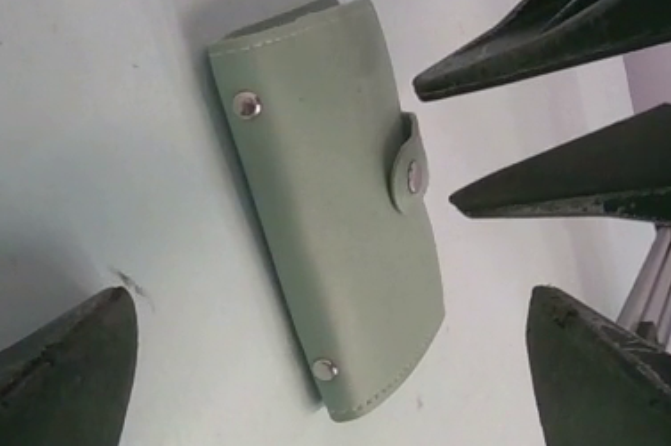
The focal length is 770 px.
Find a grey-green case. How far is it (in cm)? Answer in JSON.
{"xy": [321, 127], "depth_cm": 19.7}
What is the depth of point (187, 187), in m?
0.177
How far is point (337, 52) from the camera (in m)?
0.202
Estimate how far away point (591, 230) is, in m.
0.497
